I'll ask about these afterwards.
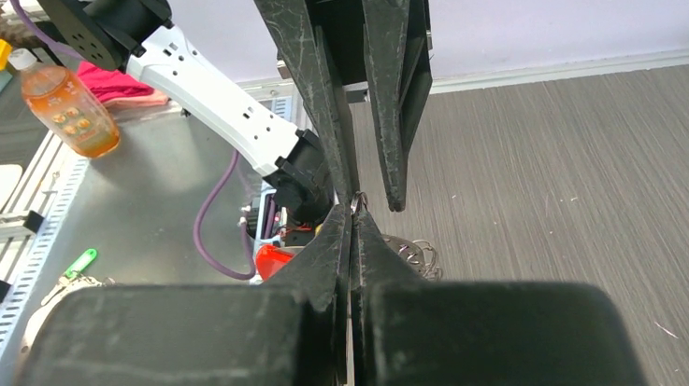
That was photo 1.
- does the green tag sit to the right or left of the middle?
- Left.
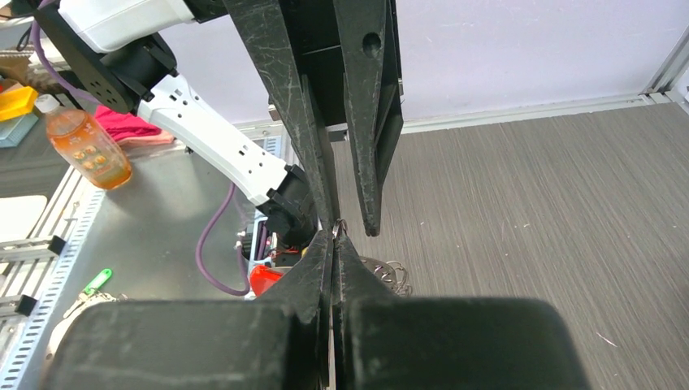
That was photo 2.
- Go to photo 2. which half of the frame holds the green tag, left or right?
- Left.
